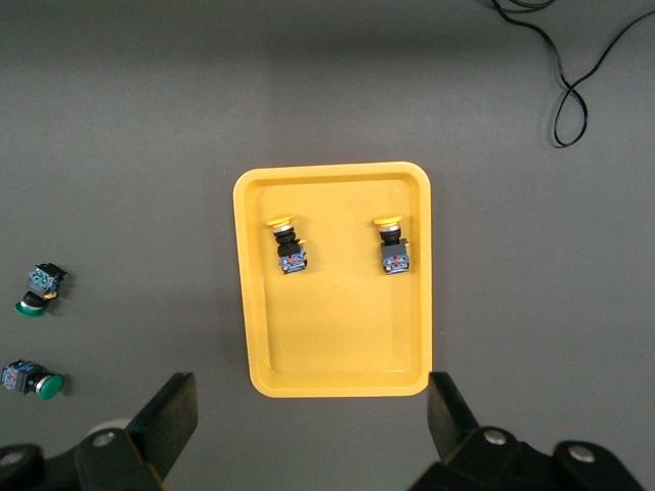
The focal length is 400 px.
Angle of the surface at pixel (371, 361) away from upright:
90°
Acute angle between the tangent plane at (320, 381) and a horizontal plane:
58°
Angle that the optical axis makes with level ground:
80°
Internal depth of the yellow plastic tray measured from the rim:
2.6 centimetres
